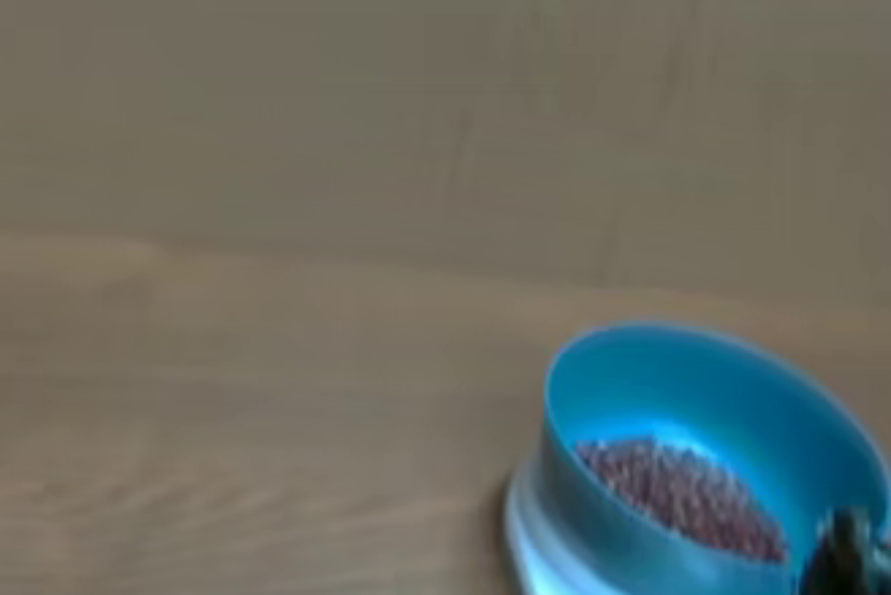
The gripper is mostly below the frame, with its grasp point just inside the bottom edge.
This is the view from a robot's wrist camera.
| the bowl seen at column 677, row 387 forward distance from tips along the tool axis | 0.344 m |
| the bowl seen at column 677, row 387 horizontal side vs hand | Right |
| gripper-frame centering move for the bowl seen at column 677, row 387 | 0.160 m right; 0.211 m down |
